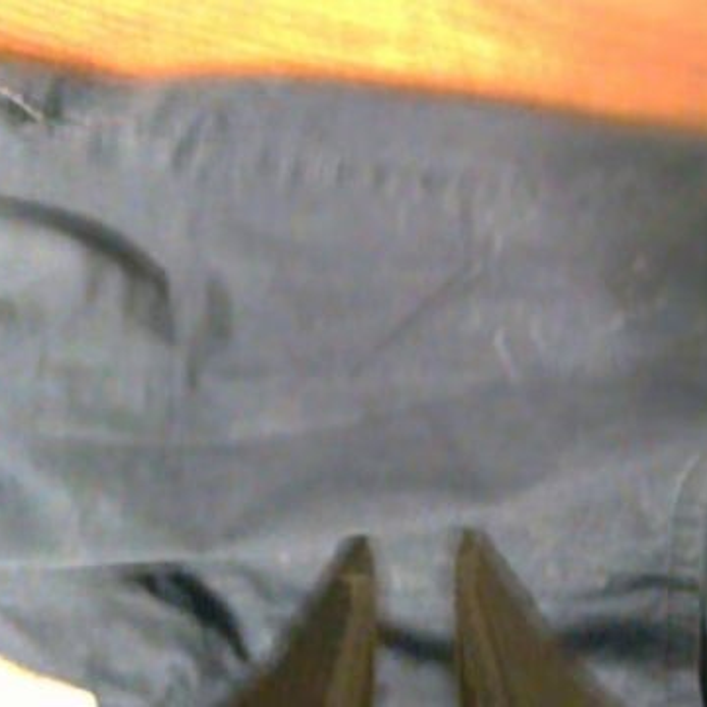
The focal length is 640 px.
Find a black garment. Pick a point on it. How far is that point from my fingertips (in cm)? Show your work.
Where the fingertips would meet: at (409, 584), depth: about 9.5 cm
Black garment: at (222, 323), depth: about 28.3 cm
Forward = object depth - fingertip depth = 28.3 - 9.5 = 18.8 cm
Right of the fingertips: about -8.3 cm
Down from the fingertips: about -4.7 cm
Distance = sqrt(forward^2 + right^2 + down^2) = sqrt(18.8^2 + (-8.3)^2 + (-4.7)^2) = 21.1 cm
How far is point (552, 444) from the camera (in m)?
0.262
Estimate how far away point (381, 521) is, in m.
0.269
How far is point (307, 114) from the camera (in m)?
0.286
